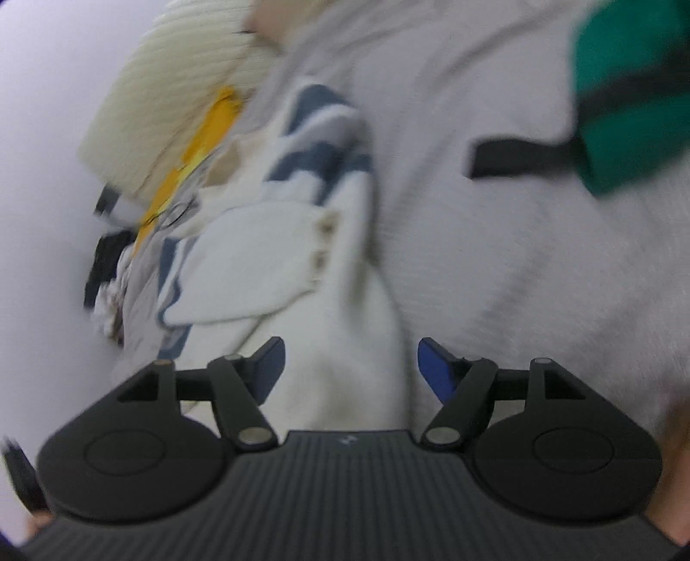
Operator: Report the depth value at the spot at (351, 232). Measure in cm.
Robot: 25.5 cm
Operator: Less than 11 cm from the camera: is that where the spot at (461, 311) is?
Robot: No
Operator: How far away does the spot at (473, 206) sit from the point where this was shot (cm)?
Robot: 20.5 cm
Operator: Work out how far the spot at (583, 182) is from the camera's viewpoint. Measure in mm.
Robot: 158 mm
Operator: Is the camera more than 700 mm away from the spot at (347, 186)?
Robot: No
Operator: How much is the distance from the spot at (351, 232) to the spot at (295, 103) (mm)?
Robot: 316 mm
